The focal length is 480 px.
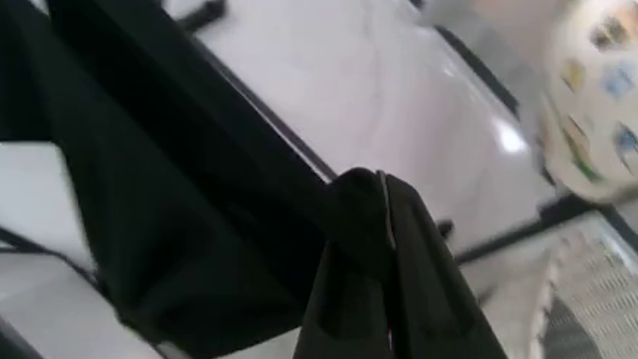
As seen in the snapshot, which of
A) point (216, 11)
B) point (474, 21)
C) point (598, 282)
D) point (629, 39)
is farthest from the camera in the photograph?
point (474, 21)

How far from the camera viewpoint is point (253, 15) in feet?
3.79

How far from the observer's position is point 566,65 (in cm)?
42.6

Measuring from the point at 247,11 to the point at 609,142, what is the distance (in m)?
0.95

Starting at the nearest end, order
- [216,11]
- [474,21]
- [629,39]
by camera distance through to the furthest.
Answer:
[629,39] < [216,11] < [474,21]

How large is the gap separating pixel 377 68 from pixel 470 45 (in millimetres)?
296

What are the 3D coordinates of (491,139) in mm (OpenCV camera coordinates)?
(461, -107, 1280)

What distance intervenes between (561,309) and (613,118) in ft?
1.65

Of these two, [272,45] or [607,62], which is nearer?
[607,62]

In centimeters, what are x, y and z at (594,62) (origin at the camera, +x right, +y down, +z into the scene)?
(23.0, -9.7, 39.6)

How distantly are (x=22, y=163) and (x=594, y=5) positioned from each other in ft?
2.91

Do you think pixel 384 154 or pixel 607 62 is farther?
pixel 384 154

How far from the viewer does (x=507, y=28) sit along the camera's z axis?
1246mm

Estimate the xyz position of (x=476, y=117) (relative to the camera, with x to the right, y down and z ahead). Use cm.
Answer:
(42.3, -16.7, 129.1)

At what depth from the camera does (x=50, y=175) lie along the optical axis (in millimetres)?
866

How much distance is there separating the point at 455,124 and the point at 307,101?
407mm

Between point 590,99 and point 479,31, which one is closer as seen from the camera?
point 590,99

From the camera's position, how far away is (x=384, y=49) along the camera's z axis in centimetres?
126.3

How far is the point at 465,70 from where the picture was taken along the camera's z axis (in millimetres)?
1331

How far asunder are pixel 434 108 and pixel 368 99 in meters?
0.19

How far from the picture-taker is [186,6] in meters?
1.10

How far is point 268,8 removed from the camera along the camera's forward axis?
1.18 m

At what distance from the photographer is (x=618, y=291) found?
0.68 m
